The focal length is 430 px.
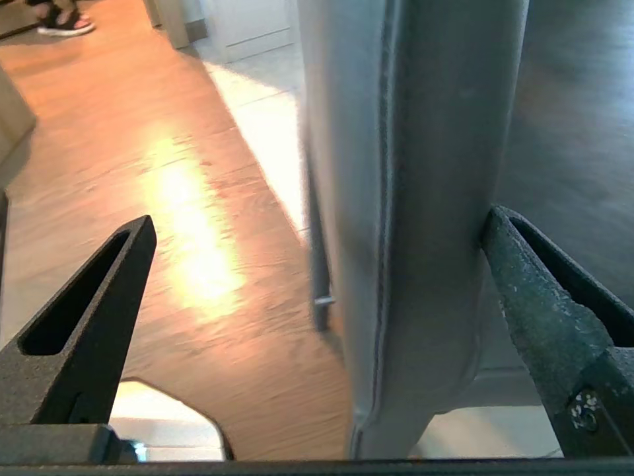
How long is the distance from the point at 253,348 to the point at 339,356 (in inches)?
6.37

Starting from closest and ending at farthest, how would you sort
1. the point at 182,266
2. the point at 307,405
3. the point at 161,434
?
the point at 161,434, the point at 307,405, the point at 182,266

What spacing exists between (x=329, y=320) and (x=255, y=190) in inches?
16.39

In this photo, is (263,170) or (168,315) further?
(263,170)

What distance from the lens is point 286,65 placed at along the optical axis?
1.49m

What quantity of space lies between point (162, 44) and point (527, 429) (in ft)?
5.97

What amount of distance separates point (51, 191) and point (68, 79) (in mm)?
717

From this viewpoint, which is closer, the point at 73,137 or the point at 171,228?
the point at 171,228

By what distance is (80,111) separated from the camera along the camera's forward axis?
4.709ft

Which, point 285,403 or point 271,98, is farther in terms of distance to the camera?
point 271,98

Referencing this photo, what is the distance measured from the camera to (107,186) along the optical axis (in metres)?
1.16

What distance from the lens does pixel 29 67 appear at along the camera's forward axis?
5.659 feet

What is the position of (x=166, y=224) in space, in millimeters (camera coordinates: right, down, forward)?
(-385, -35, 1047)

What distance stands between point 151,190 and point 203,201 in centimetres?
16.8

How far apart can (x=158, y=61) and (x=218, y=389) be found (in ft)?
4.58

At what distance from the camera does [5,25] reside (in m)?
2.06

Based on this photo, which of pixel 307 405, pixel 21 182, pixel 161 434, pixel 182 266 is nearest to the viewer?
pixel 161 434

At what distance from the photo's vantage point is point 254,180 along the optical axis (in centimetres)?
110.1

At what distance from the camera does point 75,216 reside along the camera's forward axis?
1084 millimetres

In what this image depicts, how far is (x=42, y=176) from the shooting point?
1.21 m

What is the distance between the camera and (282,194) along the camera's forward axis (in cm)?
105.7

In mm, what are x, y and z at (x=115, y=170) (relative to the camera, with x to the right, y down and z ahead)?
(-599, -202, 1203)

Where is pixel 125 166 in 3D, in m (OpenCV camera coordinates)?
(-0.571, -0.212, 1.209)
